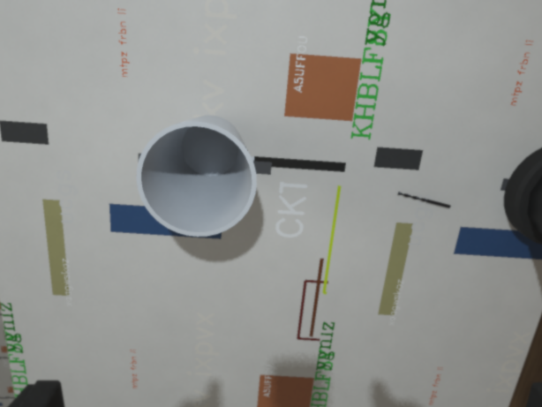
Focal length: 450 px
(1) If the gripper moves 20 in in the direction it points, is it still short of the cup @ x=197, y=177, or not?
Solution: no
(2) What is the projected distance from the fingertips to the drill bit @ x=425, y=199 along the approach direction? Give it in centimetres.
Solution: about 29 cm
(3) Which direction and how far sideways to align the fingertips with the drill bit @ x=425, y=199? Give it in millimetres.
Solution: right by 141 mm
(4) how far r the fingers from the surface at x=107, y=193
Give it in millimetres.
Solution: about 329 mm
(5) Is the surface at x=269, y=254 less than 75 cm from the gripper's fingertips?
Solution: yes
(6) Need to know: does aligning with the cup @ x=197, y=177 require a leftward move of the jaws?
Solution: yes
